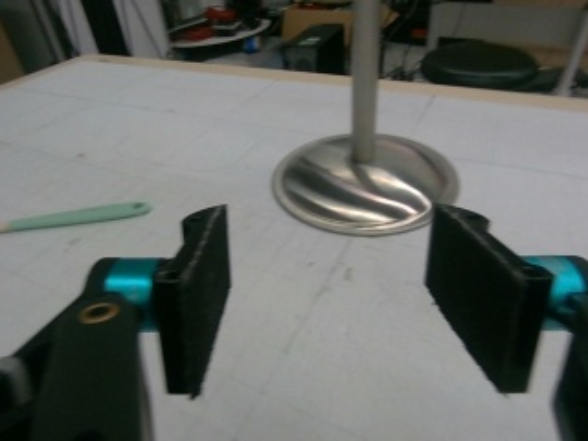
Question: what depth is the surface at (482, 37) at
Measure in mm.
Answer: roughly 1806 millimetres

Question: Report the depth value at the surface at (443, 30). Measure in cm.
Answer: roughly 184.1 centimetres

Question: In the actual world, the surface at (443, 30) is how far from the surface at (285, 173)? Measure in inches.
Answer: roughly 73.3 inches

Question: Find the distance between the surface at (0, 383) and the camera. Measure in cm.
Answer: roughly 6.0 centimetres

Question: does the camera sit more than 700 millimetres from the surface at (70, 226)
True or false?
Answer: false

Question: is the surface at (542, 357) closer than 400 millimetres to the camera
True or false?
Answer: true

